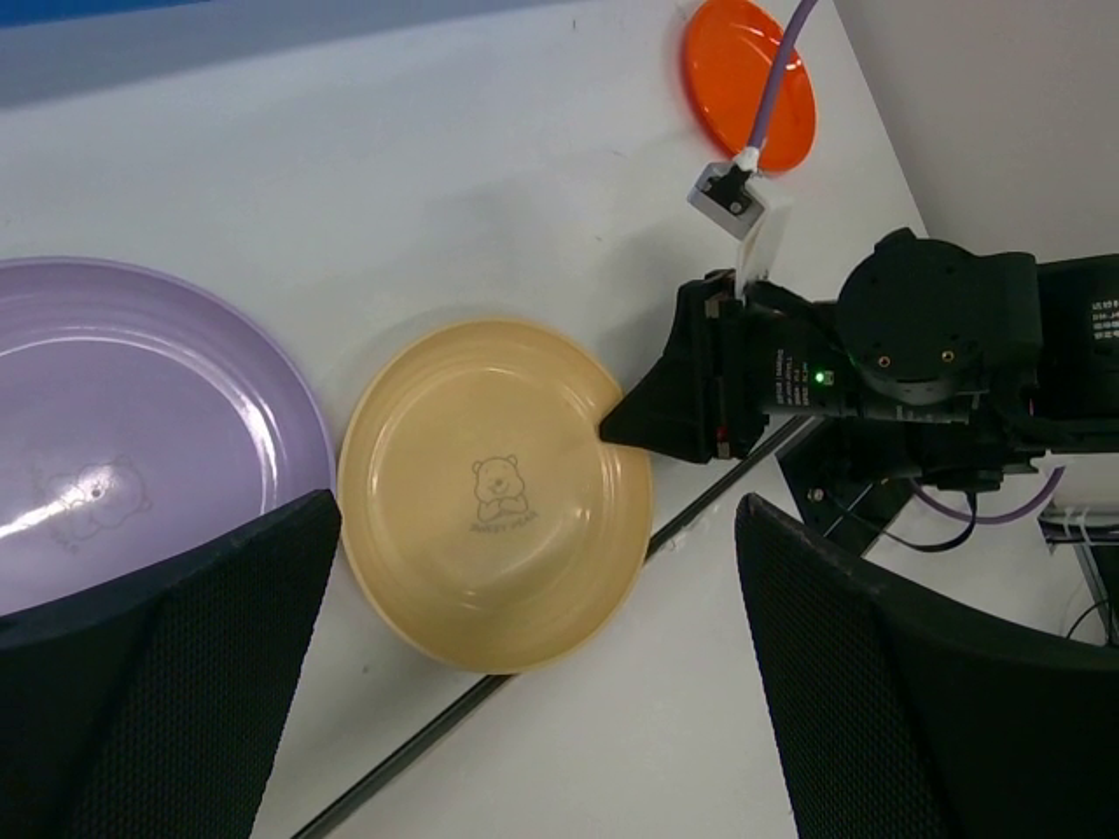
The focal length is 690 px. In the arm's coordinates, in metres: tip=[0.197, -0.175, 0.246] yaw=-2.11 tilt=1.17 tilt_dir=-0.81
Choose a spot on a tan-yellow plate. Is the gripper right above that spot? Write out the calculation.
Tan-yellow plate: pixel (495, 525)
Spot straight below the gripper: (296, 540)
Error right in the image ≈ 0.110 m
Error up in the image ≈ 0.012 m
Image right, in the arm's axes = (cos(yaw), sin(yaw)) = (cos(-2.11), sin(-2.11)) = (-0.513, -0.858)
Image up, in the arm's axes = (-sin(yaw), cos(yaw)) = (0.858, -0.513)
Move = error right * image right + error up * image up = 0.110 * (-0.513, -0.858) + 0.012 * (0.858, -0.513) = (-0.046, -0.101) m
New position = tip + move = (0.197, -0.175) + (-0.046, -0.101) = (0.151, -0.276) m
Distance to move = sqrt((-0.046)^2 + (-0.101)^2) = 0.111 m
Lined up (within 0.02 m)? 0.111 >= 0.02, so no
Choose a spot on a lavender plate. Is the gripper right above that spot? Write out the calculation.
Lavender plate: pixel (161, 423)
Spot straight below the gripper: (296, 540)
Error right in the image ≈ -0.065 m
Error up in the image ≈ 0.051 m
Image right, in the arm's axes = (cos(yaw), sin(yaw)) = (cos(-2.11), sin(-2.11)) = (-0.513, -0.858)
Image up, in the arm's axes = (-sin(yaw), cos(yaw)) = (0.858, -0.513)
Move = error right * image right + error up * image up = -0.065 * (-0.513, -0.858) + 0.051 * (0.858, -0.513) = (0.077, 0.030) m
New position = tip + move = (0.197, -0.175) + (0.077, 0.030) = (0.274, -0.145) m
Distance to move = sqrt(0.077^2 + 0.030^2) = 0.083 m
Lined up (within 0.02 m)? 0.083 >= 0.02, so no
